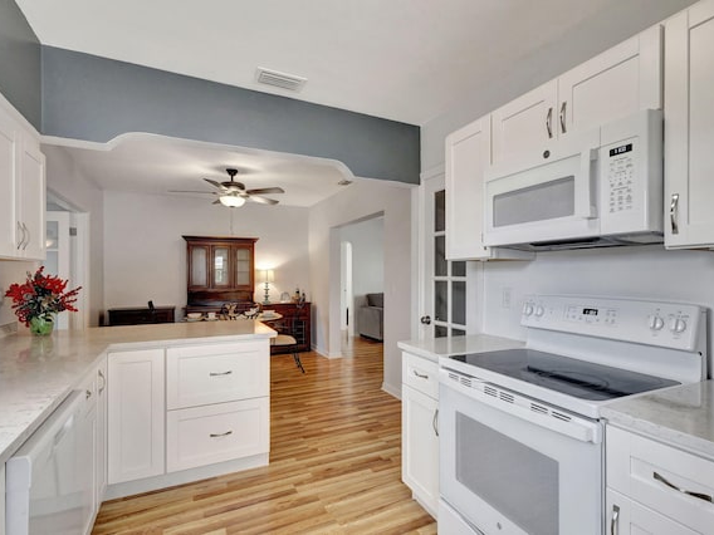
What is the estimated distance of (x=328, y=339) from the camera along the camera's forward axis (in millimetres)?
5863

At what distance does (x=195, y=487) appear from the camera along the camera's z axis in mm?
2406

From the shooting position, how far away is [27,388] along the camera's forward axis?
1.38 m

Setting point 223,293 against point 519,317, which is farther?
point 223,293

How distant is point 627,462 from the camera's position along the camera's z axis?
105cm

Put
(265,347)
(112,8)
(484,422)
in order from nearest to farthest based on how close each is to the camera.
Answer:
(484,422)
(112,8)
(265,347)

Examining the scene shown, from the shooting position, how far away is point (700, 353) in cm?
135

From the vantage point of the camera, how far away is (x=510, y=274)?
2.29 m

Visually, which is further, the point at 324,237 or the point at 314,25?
the point at 324,237

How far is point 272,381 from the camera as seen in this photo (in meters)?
4.64

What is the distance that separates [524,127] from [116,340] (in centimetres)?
252

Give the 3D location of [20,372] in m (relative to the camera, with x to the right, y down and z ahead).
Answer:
(-1.36, 0.43, 1.60)

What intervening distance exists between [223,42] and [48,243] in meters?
3.26

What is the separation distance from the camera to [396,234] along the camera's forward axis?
407 centimetres

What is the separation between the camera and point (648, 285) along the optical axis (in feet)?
5.15

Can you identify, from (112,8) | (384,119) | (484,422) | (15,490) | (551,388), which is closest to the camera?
(15,490)

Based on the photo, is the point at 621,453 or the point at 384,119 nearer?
the point at 621,453

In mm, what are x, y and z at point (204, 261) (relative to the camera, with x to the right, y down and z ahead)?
(-2381, -88, 6068)

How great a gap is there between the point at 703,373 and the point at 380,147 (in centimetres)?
249

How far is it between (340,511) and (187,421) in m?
1.08

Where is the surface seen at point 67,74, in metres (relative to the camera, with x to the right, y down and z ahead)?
(-1.65, -1.10, 2.24)

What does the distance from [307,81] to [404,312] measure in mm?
2286

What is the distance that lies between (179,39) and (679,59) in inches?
89.8
